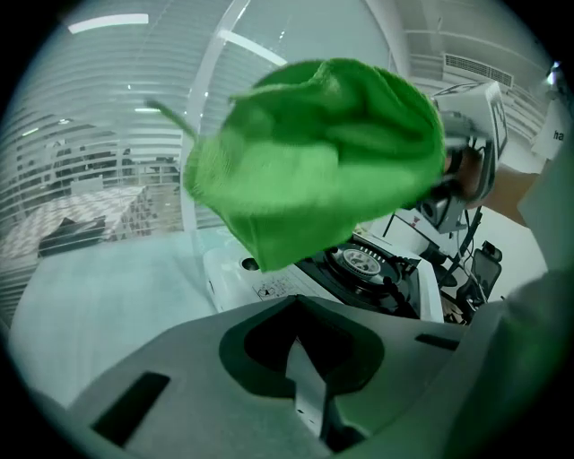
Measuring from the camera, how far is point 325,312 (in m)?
0.078

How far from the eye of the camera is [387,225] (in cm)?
174.2

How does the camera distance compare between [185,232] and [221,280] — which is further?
[185,232]

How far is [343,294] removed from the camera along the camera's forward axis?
139 millimetres

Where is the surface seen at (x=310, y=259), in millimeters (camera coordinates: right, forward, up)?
(26, 187, -43)

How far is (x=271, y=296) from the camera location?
0.383 ft

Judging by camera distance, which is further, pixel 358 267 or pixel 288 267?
pixel 358 267

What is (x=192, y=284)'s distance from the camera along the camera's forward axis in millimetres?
185

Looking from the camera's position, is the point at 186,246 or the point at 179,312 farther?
the point at 186,246

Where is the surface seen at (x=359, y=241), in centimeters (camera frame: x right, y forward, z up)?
(14.3, 27.1, -2.7)

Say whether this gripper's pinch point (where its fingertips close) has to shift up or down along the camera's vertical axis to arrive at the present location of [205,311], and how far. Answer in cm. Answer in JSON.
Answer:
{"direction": "down", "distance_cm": 6.2}

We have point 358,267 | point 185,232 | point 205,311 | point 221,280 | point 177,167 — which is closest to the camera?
point 221,280

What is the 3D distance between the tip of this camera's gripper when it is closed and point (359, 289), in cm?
9.0

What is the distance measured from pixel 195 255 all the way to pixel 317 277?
0.246 meters

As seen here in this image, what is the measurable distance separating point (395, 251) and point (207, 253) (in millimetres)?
633

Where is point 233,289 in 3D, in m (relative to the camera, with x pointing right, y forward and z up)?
(-0.055, 0.116, -0.057)

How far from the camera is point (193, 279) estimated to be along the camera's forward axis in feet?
0.637

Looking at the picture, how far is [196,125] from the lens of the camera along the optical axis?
220 mm

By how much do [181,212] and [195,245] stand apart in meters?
0.101

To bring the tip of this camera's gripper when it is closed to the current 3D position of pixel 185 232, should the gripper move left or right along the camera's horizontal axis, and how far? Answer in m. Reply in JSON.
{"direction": "left", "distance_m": 0.287}

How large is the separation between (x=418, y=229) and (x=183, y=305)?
1.652 m

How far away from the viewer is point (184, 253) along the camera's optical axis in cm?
23.9

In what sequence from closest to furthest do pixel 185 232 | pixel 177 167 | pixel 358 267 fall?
pixel 358 267
pixel 177 167
pixel 185 232

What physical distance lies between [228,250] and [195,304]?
100 mm

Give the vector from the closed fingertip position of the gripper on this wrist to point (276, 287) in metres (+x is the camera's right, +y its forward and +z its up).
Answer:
(-0.023, 0.019, -0.005)

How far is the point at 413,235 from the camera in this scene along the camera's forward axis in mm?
1481

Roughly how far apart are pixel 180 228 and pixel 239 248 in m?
0.259
